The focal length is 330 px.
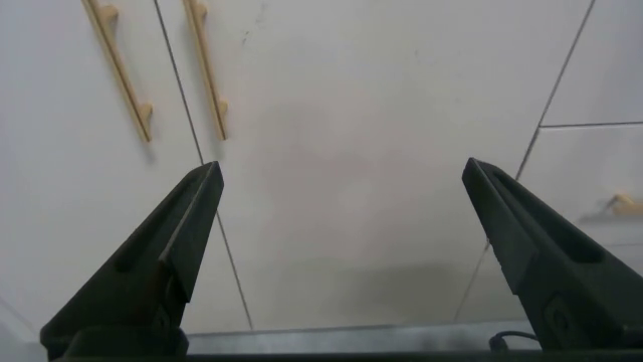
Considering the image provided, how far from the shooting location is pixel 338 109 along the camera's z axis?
1.109ft

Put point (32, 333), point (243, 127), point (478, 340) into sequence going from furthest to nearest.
point (478, 340), point (32, 333), point (243, 127)

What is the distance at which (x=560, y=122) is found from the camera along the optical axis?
1.193ft

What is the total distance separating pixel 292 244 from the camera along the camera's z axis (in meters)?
0.474

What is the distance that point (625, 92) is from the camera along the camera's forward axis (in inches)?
13.63

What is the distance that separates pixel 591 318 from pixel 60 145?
1.440 feet

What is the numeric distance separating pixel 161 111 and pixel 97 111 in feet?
0.202

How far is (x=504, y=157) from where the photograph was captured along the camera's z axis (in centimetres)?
39.1

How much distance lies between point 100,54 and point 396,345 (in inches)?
28.62

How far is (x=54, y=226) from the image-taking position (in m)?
0.417

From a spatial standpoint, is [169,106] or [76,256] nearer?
[169,106]

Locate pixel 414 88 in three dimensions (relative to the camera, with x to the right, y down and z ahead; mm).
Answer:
(96, -100, 328)

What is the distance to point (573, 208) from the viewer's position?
45.8 centimetres

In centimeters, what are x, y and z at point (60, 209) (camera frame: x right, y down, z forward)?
(-31.9, 2.6, 40.0)

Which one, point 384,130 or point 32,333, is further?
point 32,333

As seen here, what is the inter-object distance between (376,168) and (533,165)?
20.0cm

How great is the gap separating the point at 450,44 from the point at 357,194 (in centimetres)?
19.7

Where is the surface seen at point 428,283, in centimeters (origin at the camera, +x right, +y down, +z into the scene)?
(18.8, 16.3, 56.0)

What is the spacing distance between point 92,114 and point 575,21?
0.471 meters

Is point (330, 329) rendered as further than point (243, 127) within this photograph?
Yes

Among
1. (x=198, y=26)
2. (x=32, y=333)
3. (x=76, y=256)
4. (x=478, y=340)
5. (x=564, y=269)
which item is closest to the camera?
(x=564, y=269)

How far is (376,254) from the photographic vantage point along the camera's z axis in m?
0.499

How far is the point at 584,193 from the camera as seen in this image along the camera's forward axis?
44.1 centimetres
